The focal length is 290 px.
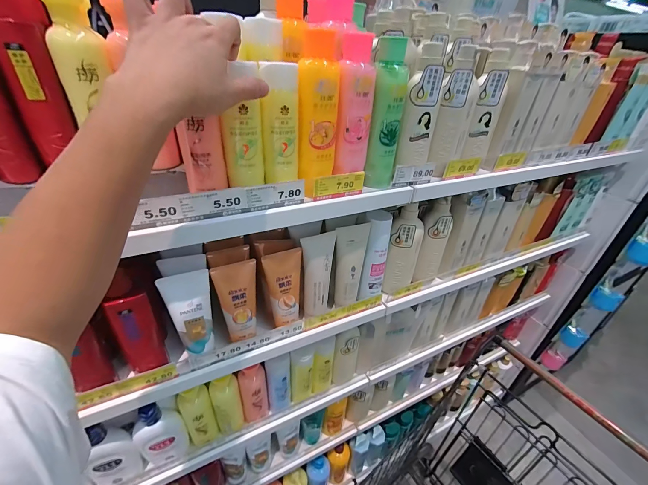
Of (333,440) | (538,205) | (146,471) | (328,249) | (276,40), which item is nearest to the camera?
(276,40)

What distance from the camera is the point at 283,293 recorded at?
557mm

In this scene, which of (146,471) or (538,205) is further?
(538,205)

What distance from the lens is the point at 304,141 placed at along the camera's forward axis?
427 millimetres

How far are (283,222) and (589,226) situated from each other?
118.6 cm

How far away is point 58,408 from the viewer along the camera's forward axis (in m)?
0.213

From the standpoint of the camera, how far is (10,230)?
8.67 inches

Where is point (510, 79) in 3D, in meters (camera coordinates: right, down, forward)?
(0.357, -0.312, 0.559)

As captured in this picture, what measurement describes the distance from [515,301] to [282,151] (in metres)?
1.133

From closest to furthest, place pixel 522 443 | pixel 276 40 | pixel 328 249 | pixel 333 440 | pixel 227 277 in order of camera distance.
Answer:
pixel 276 40 < pixel 227 277 < pixel 328 249 < pixel 522 443 < pixel 333 440

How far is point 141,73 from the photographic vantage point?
23.5 cm

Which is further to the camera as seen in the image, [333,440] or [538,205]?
[333,440]

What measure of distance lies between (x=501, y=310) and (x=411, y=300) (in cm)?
58.2

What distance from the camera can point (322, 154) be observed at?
43.5cm

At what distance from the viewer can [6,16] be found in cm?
30.6

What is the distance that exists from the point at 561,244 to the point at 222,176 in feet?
3.819

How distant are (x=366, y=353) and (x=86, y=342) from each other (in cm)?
63.5

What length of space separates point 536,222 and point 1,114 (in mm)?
1138

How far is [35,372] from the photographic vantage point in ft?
0.670

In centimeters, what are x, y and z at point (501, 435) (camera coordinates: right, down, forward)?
(47.7, 51.9, 78.4)

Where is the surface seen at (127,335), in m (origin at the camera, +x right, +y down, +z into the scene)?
(-0.299, 0.142, 0.445)

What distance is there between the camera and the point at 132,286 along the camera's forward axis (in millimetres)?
439

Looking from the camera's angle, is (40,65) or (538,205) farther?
(538,205)
